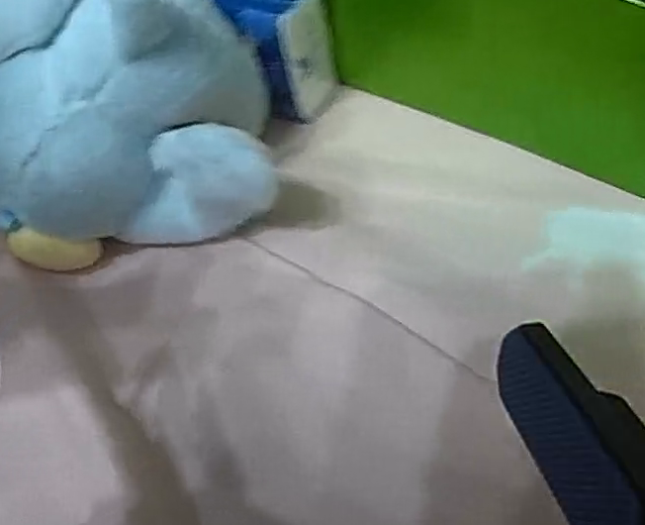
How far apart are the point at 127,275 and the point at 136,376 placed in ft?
0.118

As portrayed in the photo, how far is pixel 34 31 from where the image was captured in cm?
14.8

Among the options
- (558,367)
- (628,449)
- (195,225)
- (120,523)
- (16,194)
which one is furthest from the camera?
(195,225)

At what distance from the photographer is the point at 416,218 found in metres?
0.192

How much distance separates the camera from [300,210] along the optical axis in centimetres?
19.7

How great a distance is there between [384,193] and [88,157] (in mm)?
95

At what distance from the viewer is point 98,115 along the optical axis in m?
0.154

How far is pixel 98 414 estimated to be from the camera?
0.518 ft

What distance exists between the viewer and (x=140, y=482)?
14.7 centimetres

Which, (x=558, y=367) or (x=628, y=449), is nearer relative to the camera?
(x=628, y=449)

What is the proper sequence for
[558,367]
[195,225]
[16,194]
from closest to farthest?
[558,367] → [16,194] → [195,225]

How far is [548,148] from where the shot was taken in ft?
0.645

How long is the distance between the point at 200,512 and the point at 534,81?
15.7 cm

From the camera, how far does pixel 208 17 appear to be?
0.517 ft

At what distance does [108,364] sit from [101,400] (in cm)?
1.2

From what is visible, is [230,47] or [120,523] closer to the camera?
[120,523]

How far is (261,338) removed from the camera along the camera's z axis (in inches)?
6.76

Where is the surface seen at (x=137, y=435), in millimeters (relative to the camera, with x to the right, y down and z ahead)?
(-48, 48, 155)

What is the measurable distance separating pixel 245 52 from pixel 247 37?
17 millimetres

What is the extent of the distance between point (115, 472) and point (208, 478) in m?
0.025

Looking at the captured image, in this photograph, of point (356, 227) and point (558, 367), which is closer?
point (558, 367)

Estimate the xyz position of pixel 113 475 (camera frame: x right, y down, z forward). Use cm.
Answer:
(-5.3, 5.8, 14.8)

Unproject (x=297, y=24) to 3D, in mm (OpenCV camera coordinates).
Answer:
(-7, -77, 186)
